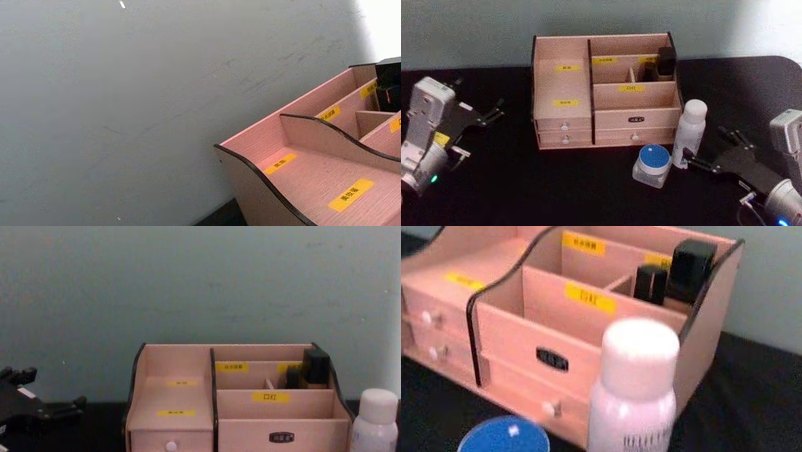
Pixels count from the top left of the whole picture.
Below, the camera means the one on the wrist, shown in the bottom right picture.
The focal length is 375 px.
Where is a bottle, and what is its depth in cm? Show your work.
Location: (628, 435)
Opposite edges: (589, 427), (671, 435)
Size in pixels = √((671 - 589)² + (435 - 427)²) = 82 px
True size ≈ 4.1 cm
Depth = focal length × true size / size in pixels = 375 × 4.1 / 82 = 18.7 cm
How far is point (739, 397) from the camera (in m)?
0.366
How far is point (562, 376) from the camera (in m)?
0.284
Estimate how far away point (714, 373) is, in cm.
39.6
